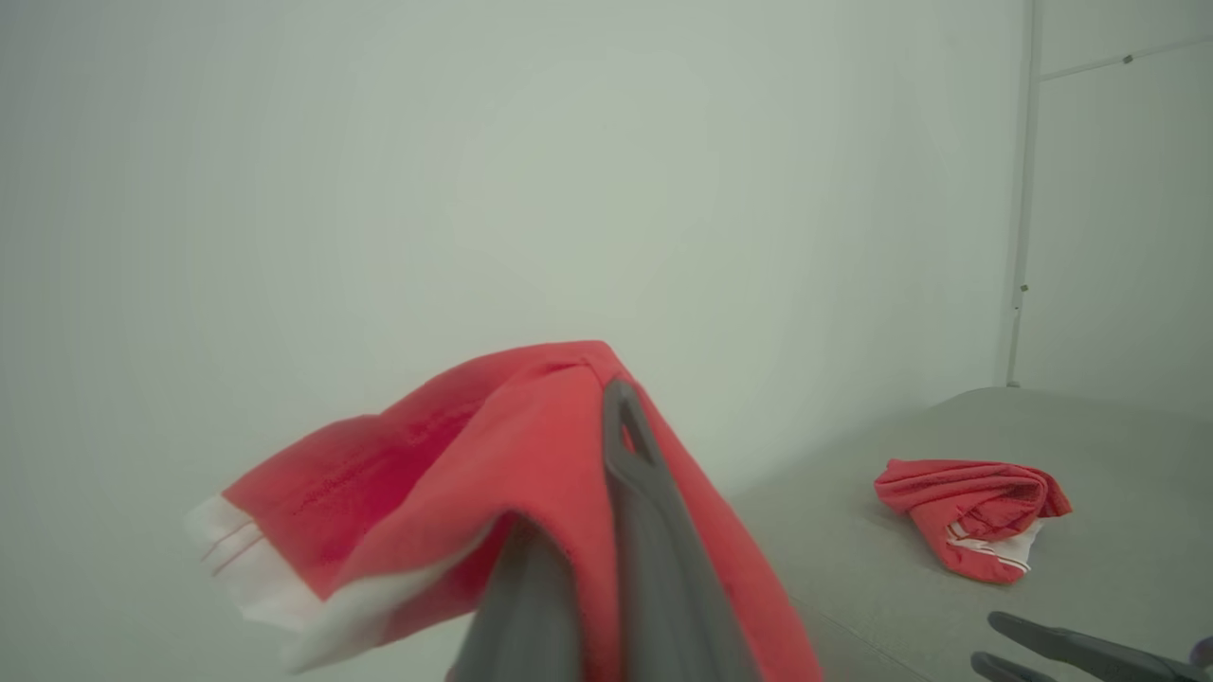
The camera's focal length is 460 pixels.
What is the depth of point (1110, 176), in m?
0.948
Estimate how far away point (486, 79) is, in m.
0.534
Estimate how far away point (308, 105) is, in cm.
44.7
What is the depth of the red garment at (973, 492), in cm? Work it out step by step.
True size ≈ 11.9 cm
Endpoints: (933, 548), (996, 463)
Size in pixels = √((996 - 933)² + (548 - 463)²) = 106 px
Distance = focal length × true size / size in pixels = 460 × 11.9 / 106 = 51.6 cm
